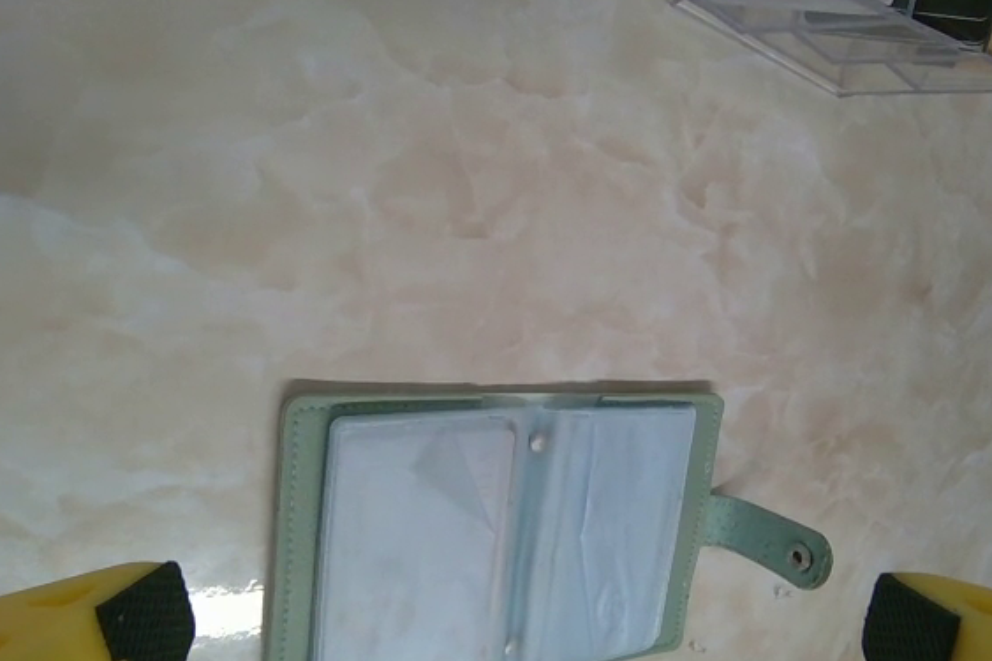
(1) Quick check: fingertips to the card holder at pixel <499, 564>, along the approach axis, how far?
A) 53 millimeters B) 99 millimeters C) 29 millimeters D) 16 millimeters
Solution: B
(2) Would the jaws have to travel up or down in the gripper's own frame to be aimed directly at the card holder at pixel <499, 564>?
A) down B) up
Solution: A
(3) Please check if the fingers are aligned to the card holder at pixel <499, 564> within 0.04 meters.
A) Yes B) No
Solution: B
